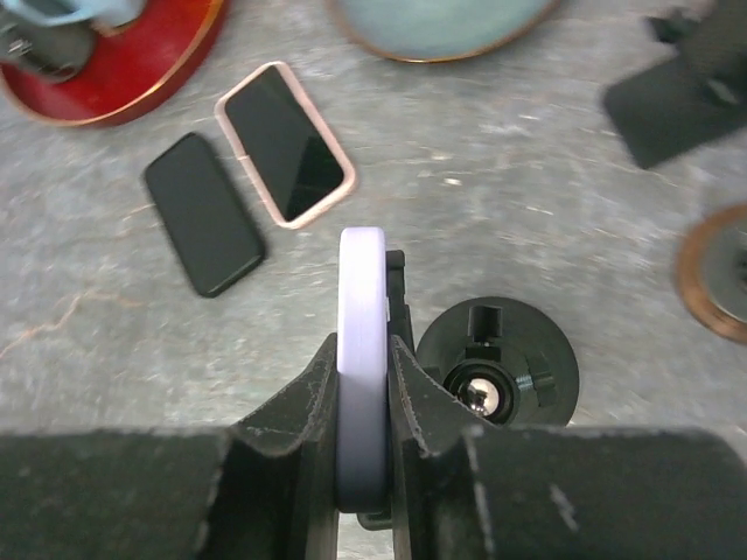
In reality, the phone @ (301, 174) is 8.0 cm wide.
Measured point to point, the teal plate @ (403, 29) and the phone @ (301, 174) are 14.9 cm apart.
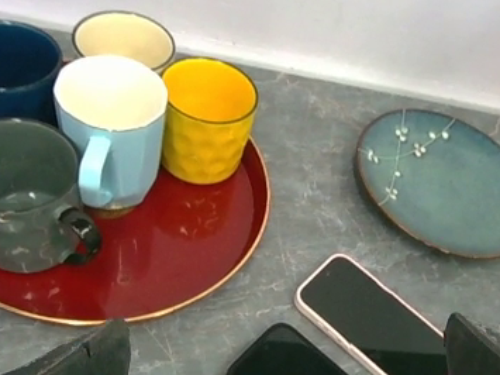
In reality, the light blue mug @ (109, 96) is 7.1 cm wide.
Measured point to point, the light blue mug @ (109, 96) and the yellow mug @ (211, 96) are 12.6 cm apart.
